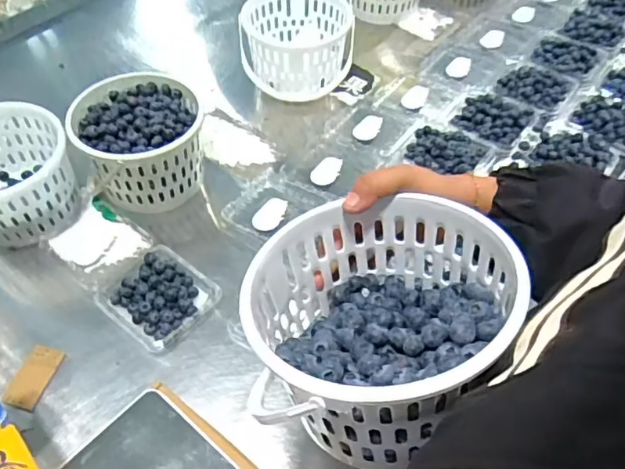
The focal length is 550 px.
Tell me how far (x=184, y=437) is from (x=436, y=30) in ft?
3.13

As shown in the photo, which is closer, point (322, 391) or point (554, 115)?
point (322, 391)

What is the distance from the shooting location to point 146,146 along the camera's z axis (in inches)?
29.30

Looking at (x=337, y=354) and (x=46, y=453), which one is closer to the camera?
(x=337, y=354)

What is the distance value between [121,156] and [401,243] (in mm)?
436

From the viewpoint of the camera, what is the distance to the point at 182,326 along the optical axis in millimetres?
670

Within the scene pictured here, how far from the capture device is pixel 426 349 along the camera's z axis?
0.34 meters

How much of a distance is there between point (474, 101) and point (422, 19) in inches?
11.42

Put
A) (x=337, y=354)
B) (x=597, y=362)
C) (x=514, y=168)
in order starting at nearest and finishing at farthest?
1. (x=597, y=362)
2. (x=337, y=354)
3. (x=514, y=168)

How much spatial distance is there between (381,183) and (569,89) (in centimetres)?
74.9

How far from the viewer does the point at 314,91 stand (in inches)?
38.35

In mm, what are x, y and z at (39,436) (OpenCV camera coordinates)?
(-303, 224, 594)

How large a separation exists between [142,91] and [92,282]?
0.28 meters

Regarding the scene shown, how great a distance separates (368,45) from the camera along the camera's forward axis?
1.09 metres

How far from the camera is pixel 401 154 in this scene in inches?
34.71

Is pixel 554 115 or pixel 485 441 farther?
pixel 554 115

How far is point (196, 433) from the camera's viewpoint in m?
0.52

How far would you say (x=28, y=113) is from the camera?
0.78 metres

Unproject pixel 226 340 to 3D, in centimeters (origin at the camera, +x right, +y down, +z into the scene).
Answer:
(-10.6, 13.2, 67.2)

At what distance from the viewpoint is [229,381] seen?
64.6 centimetres

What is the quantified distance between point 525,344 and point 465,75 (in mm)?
875

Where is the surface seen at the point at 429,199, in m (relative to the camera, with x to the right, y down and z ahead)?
(0.083, -0.024, 0.391)

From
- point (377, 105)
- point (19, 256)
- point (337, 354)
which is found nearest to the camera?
point (337, 354)
